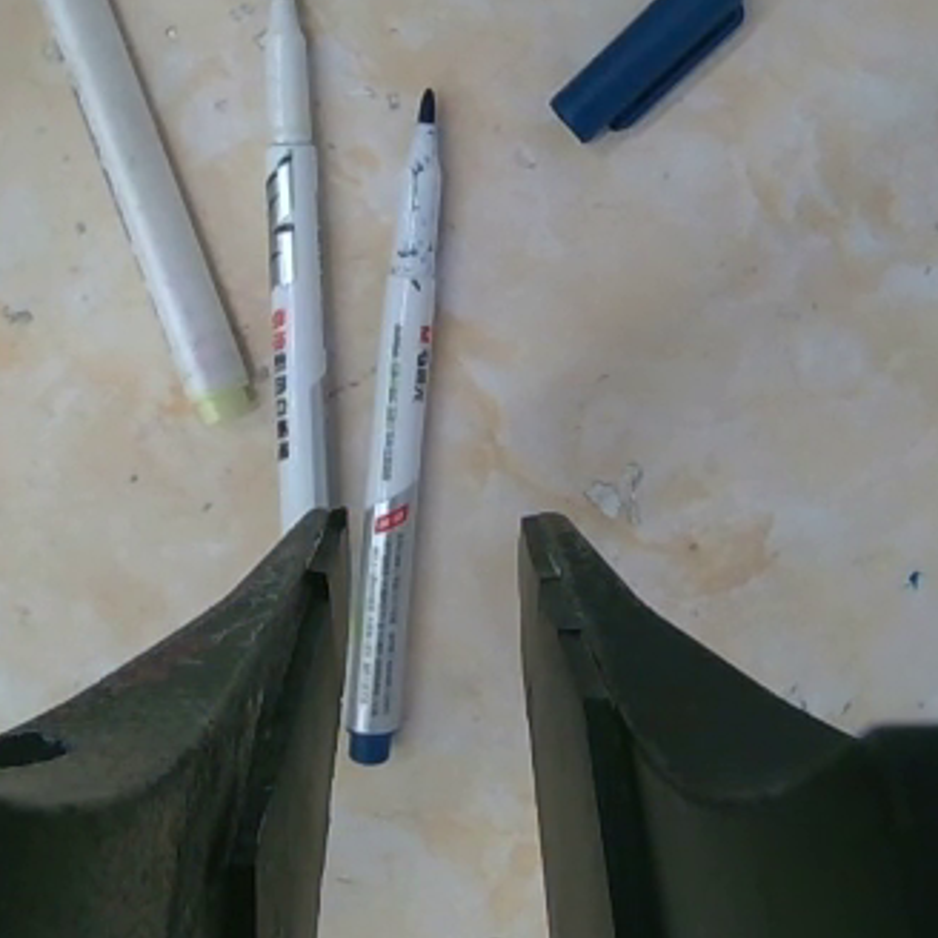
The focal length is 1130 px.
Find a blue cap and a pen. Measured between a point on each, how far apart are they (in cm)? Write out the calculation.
Blue cap: pixel (699, 10), depth ≈ 20.5 cm
Pen: pixel (387, 573), depth ≈ 22.4 cm
Gap across the image ≈ 12.2 cm
Depth gap = 22.4 − 20.5 = 1.9 cm
Total distance = √(gap across the image² + depth gap²) = √(12.2² + 1.9²) = 12.3 cm
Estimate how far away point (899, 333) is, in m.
0.219
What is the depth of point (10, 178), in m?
0.229
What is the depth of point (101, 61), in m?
0.217
